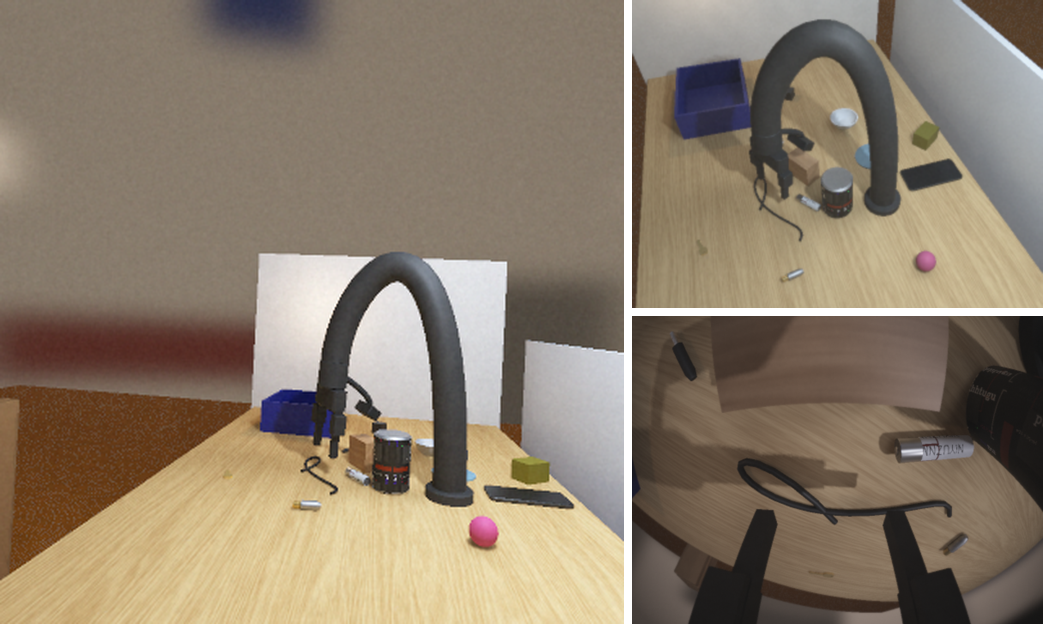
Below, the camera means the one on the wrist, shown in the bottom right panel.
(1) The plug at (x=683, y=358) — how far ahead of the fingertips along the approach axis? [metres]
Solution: 0.032m
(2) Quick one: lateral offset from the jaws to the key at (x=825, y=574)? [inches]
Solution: Left by 0.4in
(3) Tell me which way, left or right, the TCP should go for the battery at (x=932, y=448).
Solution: Right
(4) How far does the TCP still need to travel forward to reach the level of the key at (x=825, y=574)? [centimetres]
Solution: 4.9cm
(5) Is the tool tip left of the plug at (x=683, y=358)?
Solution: No
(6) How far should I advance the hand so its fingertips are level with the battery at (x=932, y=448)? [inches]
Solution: 0.8in
